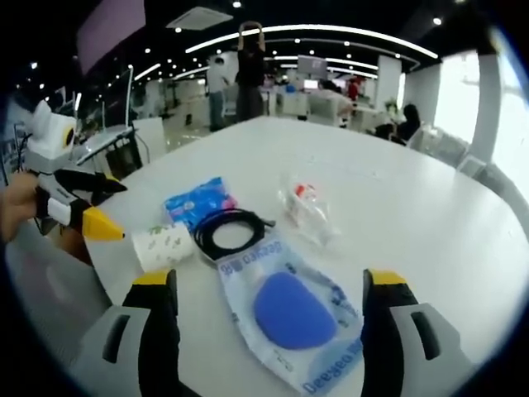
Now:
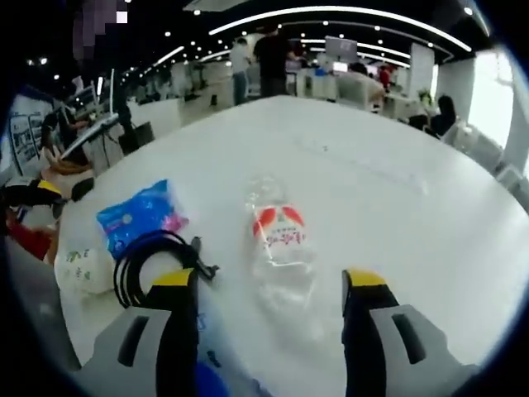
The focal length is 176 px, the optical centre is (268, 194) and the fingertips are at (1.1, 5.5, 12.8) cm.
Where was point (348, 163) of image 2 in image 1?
[331, 168]
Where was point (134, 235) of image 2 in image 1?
[200, 215]
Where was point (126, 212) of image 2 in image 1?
[189, 201]
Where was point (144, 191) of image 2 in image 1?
[202, 186]
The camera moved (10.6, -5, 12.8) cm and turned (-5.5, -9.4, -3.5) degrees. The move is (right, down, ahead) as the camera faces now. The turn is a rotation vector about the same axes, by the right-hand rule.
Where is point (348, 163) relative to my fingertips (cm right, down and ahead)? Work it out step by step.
Same point in image 1: (331, 168)
Lens distortion: too large to triangulate
Depth ≈ 30.7 cm
Right of the camera ≈ 15.3 cm
Down from the camera ≈ -6.0 cm
Offset = (right, down, depth) − fingertips = (15.3, -6.0, 30.7) − (1.1, 5.5, 12.8) = (14.2, -11.5, 17.9) cm
If I closed now, would that point be between the fingertips? no
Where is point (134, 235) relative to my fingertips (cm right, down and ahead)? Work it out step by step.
Same point in image 1: (200, 215)
Lens distortion: too large to triangulate
Depth ≈ 17.7 cm
Right of the camera ≈ -17.6 cm
Down from the camera ≈ 5.3 cm
Offset = (right, down, depth) − fingertips = (-17.6, 5.3, 17.7) − (1.1, 5.5, 12.8) = (-18.7, -0.2, 4.9) cm
If I closed now, would that point be between the fingertips? no
